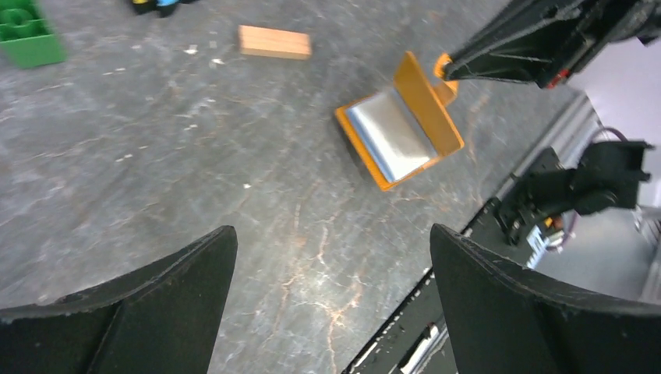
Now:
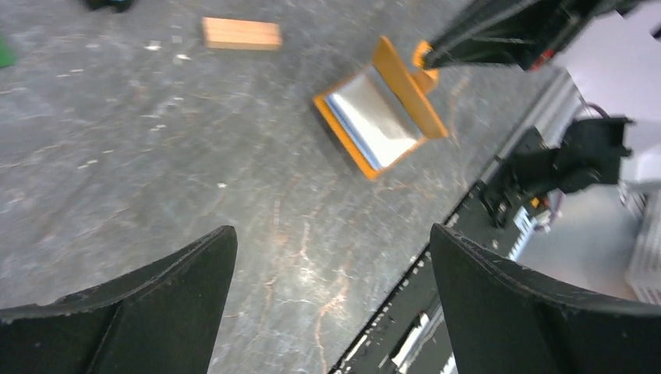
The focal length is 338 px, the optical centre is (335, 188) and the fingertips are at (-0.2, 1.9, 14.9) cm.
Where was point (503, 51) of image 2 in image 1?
[520, 68]
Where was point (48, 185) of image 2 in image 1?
[88, 175]
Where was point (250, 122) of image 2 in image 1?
[277, 127]
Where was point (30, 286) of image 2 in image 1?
[65, 270]
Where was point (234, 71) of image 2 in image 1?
[264, 77]
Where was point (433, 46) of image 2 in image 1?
[453, 58]
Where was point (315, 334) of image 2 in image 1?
[327, 338]
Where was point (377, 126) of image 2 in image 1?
[393, 141]
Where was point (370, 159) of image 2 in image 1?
[385, 172]
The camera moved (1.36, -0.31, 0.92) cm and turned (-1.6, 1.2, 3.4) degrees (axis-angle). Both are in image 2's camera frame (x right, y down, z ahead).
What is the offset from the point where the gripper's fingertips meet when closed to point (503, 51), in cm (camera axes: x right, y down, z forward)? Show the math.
In image 1: (520, 68)
Lens distortion: too large to triangulate
Estimated depth ≈ 26.1 cm
Right of the camera ≈ 13.1 cm
Down from the camera ≈ -10.7 cm
From the fingertips = (right, down, depth) − fingertips = (13.1, -10.7, 26.1) − (-0.2, 1.9, 14.9) = (13.3, -12.6, 11.2) cm
Is that point where the fingertips would close? no
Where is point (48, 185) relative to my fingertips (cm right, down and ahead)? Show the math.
In image 1: (88, 175)
Lens distortion: small
Corrected for the turn = (88, 175) rotated by (1.6, -1.2, -3.4) degrees = (76, 180)
Parallax in x = 76 − 48 = 28 px
Pixels from centre = 76 − 335 = -259 px
Depth = (focal length × move right − pixels from centre × move ahead) ÷ parallax = (338 × 1.36 − (-259) × 0.92) ÷ 28 = (459.68 − (-238.28)) ÷ 28 = 697.96 ÷ 28 = 24.9 cm
Right of the camera ≈ -21.4 cm
Down from the camera ≈ -0.2 cm
From the fingertips = (right, down, depth) − fingertips = (-21.4, -0.2, 24.9) − (-0.2, 1.9, 14.9) = (-21.2, -2.1, 10.0) cm
Is that point where the fingertips would close? no
